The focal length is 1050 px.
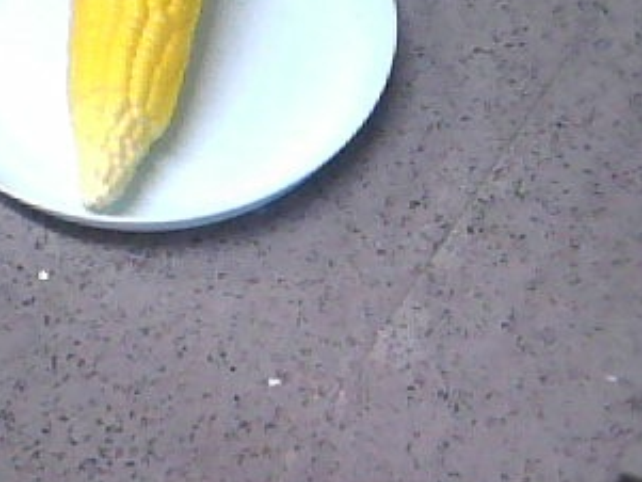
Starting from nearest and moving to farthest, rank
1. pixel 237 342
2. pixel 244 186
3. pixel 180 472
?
pixel 180 472
pixel 237 342
pixel 244 186

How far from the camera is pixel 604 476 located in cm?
33.5

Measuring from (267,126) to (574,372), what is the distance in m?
0.141

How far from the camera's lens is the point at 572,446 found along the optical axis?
0.340m

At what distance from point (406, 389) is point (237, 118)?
0.400 ft

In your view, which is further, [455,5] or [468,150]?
[455,5]

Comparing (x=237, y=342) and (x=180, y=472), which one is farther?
(x=237, y=342)

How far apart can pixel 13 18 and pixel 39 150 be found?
0.213 ft

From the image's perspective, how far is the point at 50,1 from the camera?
1.369ft

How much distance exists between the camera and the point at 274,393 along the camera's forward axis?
1.120 feet

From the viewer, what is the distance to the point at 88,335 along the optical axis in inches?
13.69

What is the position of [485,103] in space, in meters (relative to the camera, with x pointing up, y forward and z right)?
(0.052, 0.408, 0.062)

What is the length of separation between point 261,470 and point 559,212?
14.5 centimetres

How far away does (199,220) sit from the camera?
35.7cm

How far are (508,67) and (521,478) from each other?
0.166m

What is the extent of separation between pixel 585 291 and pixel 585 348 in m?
0.022

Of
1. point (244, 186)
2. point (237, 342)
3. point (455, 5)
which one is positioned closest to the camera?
point (237, 342)

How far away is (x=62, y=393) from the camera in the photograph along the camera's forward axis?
336 mm

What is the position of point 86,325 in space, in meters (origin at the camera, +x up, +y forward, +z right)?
(-0.028, 0.349, -0.079)

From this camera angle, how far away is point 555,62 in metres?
0.421

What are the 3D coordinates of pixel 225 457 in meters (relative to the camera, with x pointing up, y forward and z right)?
(-0.069, 0.329, -0.030)

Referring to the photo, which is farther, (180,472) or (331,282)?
(331,282)

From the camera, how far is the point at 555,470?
0.335 meters
